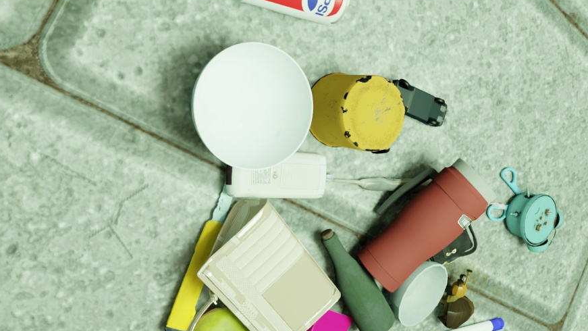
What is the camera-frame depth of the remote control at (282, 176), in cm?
79.0
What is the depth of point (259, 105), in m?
0.69
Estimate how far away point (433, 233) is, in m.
0.83
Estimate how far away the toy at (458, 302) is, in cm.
98.6
